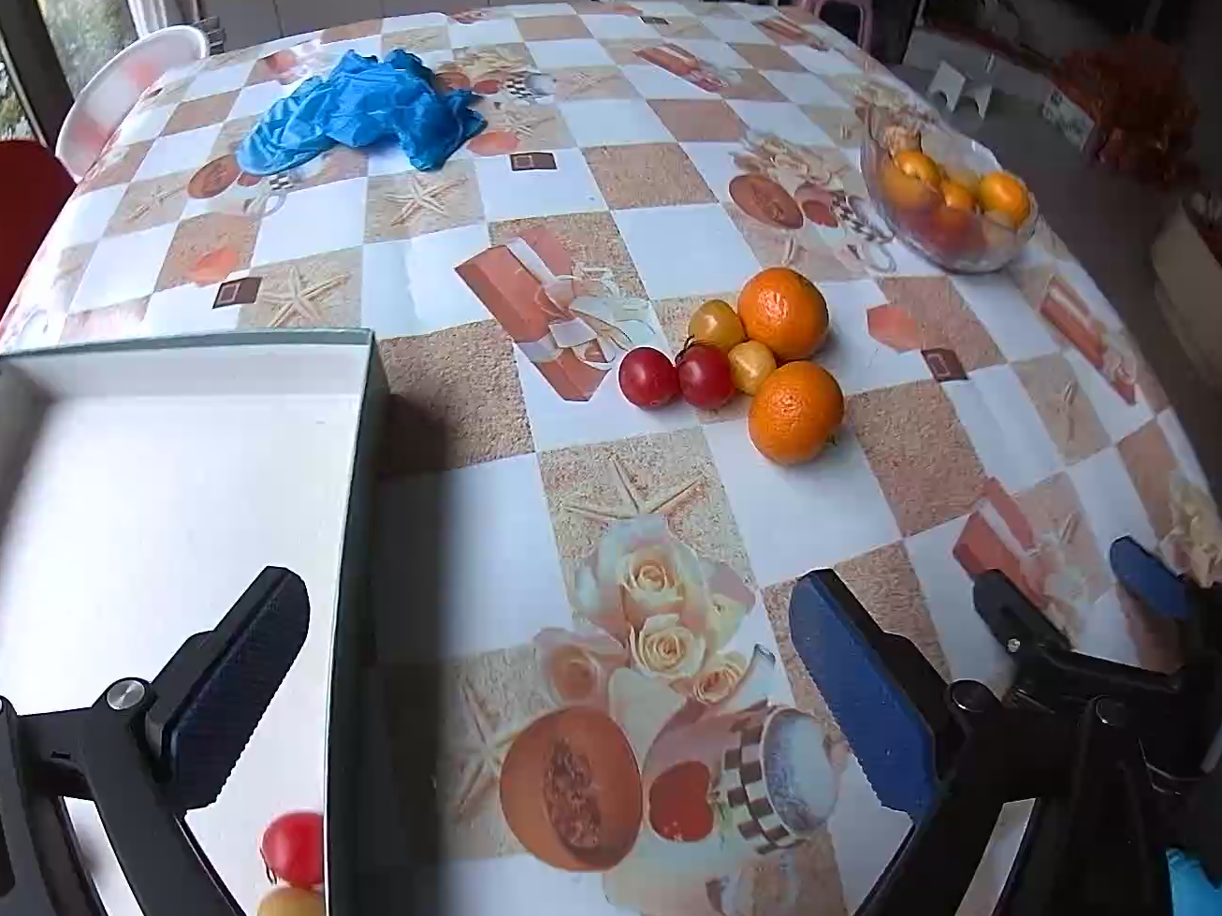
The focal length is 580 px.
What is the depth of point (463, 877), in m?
0.124
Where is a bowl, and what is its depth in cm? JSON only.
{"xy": [959, 239], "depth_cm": 24.2}
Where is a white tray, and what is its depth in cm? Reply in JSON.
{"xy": [122, 485], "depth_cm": 18.7}
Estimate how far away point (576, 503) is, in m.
0.193
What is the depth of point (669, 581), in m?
0.178
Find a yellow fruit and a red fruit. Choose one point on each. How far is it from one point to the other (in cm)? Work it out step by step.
Yellow fruit: pixel (751, 362), depth ≈ 20.8 cm
Red fruit: pixel (647, 375), depth ≈ 20.4 cm
Gap in the image plane ≈ 4.2 cm
Depth gap = 20.8 - 20.4 = 0.4 cm
Total distance = sqrt(gap in the image plane^2 + depth gap^2) = sqrt(4.2^2 + 0.4^2) = 4.2 cm
